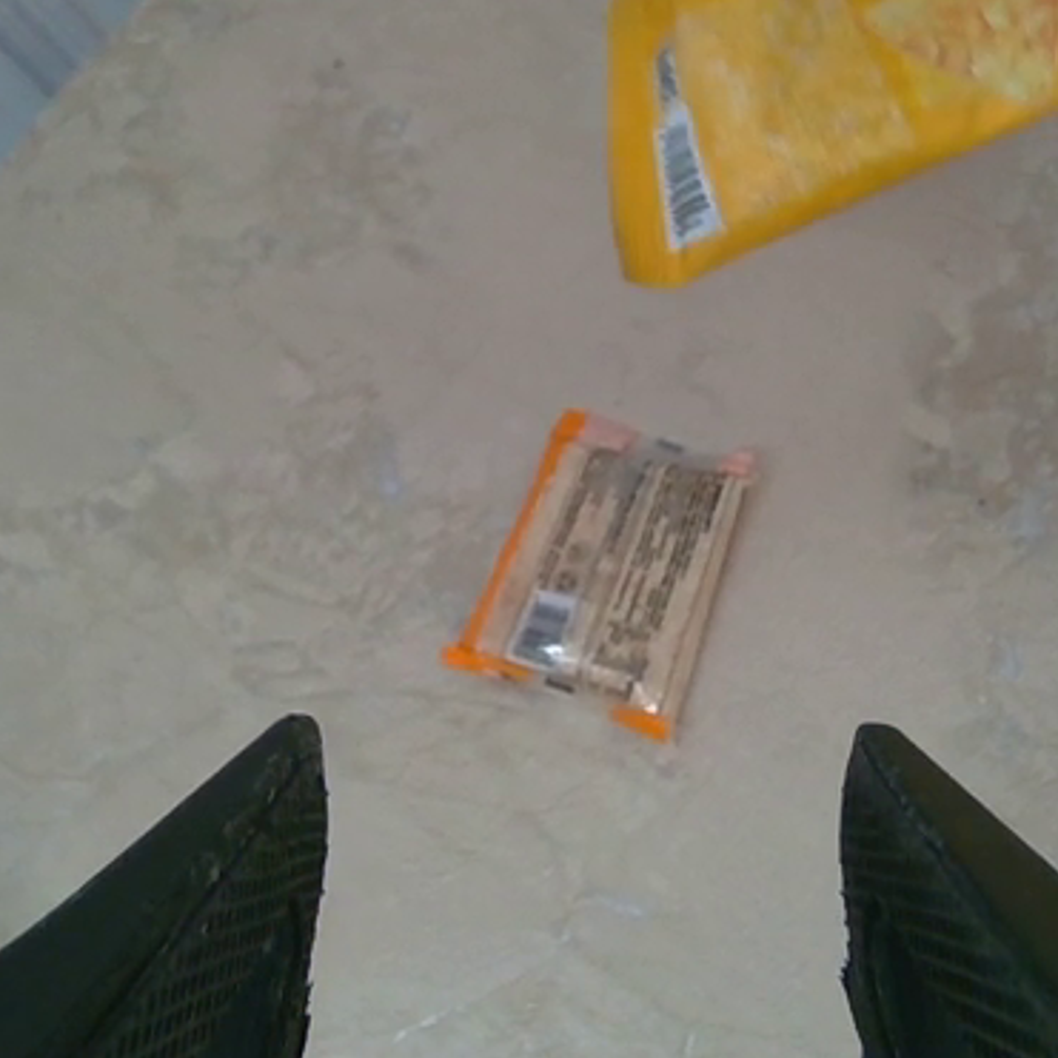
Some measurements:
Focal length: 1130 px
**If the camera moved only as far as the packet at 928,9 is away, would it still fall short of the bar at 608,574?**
Yes

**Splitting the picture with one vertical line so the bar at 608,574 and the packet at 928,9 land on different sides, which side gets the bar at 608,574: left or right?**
Left

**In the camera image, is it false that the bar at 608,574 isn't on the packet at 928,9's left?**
Yes

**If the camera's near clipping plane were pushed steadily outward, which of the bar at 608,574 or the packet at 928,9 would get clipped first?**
The packet

